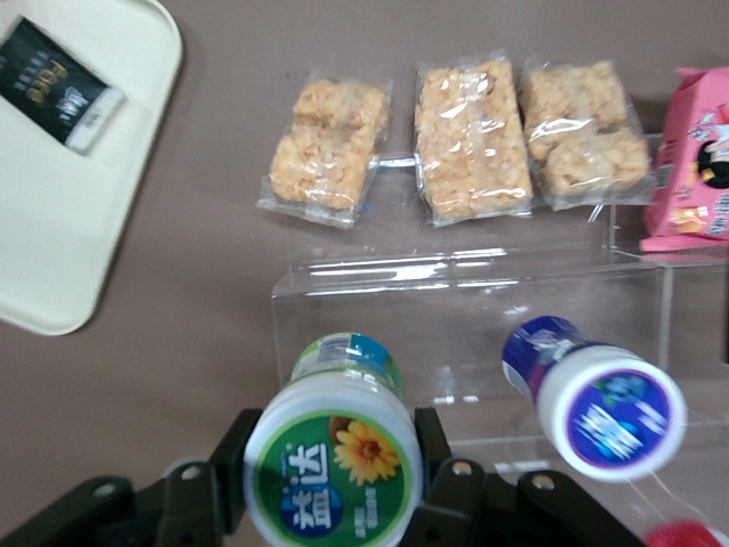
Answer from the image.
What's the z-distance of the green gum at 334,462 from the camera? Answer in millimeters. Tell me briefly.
125 millimeters.
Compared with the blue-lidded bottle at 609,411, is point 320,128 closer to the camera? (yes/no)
No.
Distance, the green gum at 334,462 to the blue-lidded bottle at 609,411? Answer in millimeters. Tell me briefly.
Best guess: 123 millimeters.
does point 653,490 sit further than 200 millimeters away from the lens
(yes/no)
Yes.
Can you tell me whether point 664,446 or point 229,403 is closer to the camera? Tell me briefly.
Point 664,446 is the nearer one.
